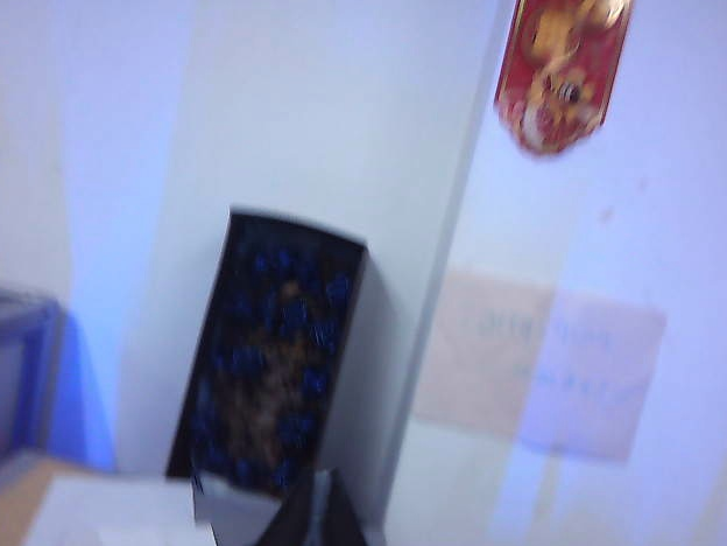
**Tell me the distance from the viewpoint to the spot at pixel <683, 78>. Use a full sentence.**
The estimated depth of the spot at pixel <683, 78> from the camera is 657 mm.

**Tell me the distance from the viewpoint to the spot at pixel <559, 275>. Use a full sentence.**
The estimated depth of the spot at pixel <559, 275> from the camera is 693 mm.

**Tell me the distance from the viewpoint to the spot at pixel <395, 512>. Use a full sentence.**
The estimated depth of the spot at pixel <395, 512> from the camera is 745 mm.

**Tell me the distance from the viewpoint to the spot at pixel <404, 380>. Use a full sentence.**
The estimated depth of the spot at pixel <404, 380> from the camera is 911 mm.

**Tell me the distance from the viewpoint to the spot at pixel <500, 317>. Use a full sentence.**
The estimated depth of the spot at pixel <500, 317> from the camera is 703 mm.

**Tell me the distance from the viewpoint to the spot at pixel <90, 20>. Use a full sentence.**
The estimated depth of the spot at pixel <90, 20> from the camera is 859 mm.

